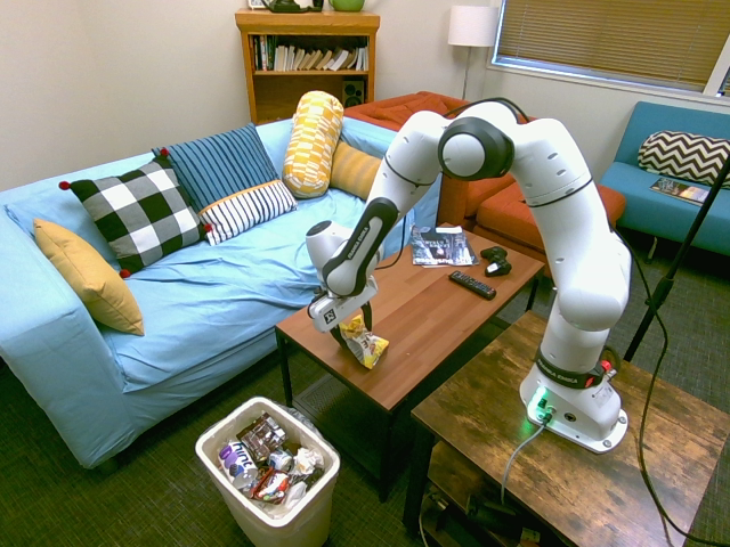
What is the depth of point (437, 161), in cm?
82.6
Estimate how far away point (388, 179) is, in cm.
86.4
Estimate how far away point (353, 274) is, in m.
0.943
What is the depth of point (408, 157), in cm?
82.4
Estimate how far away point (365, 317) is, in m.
1.218
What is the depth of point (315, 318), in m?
1.107
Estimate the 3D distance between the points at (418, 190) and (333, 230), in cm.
24.7
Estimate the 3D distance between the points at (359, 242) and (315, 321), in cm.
29.8
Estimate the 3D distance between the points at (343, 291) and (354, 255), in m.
0.088
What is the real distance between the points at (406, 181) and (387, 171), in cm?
4.4
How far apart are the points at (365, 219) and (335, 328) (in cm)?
37.2
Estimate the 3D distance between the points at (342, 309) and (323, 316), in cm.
6.0
